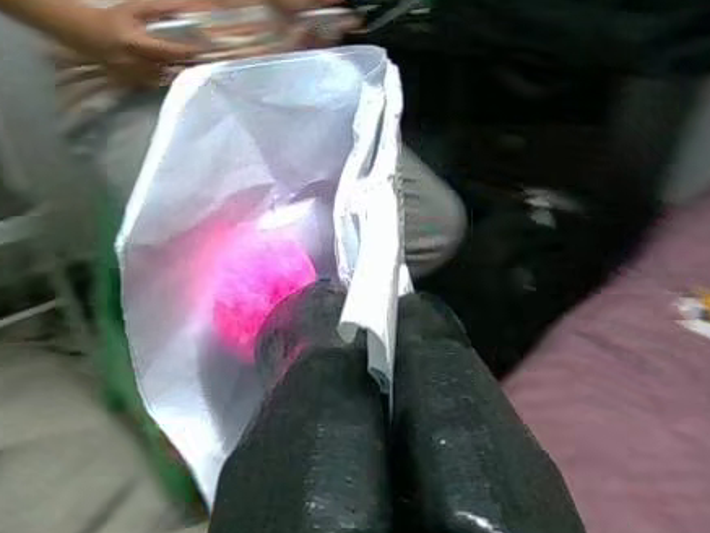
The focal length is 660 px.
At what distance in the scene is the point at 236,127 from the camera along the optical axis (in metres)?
0.119

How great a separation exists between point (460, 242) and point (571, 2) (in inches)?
14.80

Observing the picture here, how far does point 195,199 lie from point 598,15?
0.964 m

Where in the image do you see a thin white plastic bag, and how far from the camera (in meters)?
[259, 254], 0.121 meters

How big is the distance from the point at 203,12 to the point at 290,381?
2.901ft

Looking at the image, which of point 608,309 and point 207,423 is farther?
point 608,309

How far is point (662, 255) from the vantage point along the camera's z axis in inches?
36.05

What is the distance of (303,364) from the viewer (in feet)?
0.229

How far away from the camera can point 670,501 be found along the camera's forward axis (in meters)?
0.547

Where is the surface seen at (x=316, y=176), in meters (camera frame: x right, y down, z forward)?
(-0.008, -0.017, 0.126)

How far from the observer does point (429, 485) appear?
59 millimetres

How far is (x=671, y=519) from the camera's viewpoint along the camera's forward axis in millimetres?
530

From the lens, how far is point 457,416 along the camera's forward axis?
65 mm

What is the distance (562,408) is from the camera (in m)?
0.643

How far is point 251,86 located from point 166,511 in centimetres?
106.3

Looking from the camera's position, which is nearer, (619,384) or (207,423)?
(207,423)

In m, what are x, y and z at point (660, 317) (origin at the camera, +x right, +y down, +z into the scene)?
(0.361, 0.062, 0.807)
